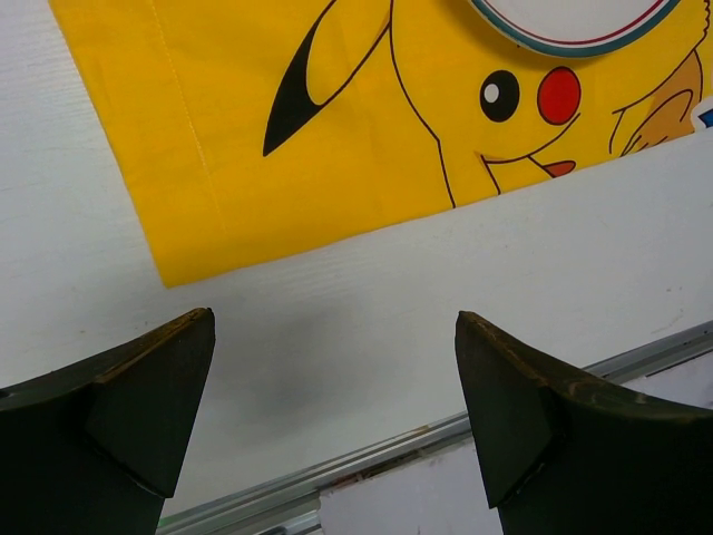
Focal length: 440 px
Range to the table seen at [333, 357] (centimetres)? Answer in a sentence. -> In this image, the depth of the table seen at [333, 357] is roughly 28.8 cm.
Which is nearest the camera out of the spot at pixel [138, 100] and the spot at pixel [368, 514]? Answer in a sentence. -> Looking at the spot at pixel [138, 100] and the spot at pixel [368, 514], what sits nearer the lens is the spot at pixel [138, 100].
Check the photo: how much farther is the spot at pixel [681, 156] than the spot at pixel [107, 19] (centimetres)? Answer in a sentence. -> The spot at pixel [681, 156] is farther from the camera than the spot at pixel [107, 19] by 11.4 cm.
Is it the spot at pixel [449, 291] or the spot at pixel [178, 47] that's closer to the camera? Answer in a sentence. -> Depth-wise, of the spot at pixel [449, 291] and the spot at pixel [178, 47], the nearer is the spot at pixel [178, 47].
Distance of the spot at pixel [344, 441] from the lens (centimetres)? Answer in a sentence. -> The spot at pixel [344, 441] lies at roughly 30.8 cm from the camera.
